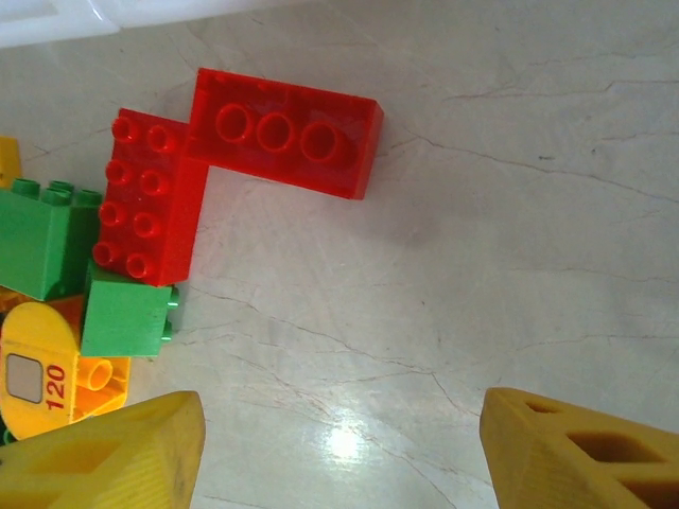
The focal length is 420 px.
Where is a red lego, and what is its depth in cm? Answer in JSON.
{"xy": [302, 137], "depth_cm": 13.6}
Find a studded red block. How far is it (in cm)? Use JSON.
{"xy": [150, 211], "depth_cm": 15.7}
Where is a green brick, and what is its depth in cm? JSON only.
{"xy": [48, 225], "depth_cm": 15.6}
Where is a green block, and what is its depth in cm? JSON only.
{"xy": [125, 323], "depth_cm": 16.2}
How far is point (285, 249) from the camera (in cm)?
16.6
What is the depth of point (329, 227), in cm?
16.0
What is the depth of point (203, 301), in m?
0.178
